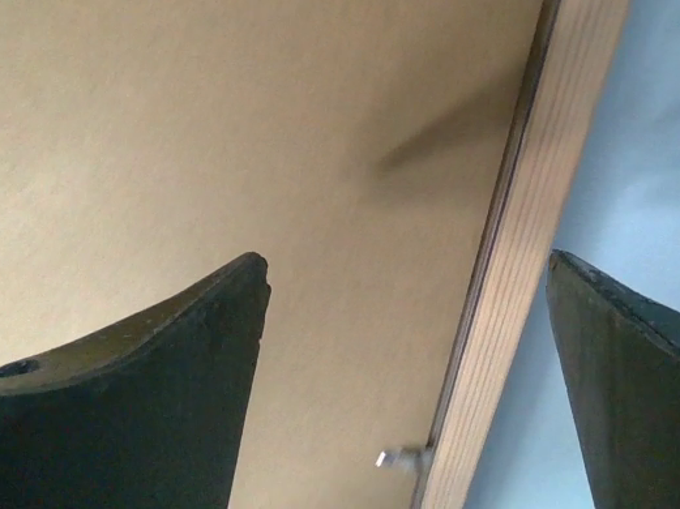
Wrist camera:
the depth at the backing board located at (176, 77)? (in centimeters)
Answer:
16.5 centimetres
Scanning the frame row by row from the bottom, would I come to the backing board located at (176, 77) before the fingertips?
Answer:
No
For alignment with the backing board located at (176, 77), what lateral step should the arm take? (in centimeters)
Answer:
Left by 6.8 centimetres
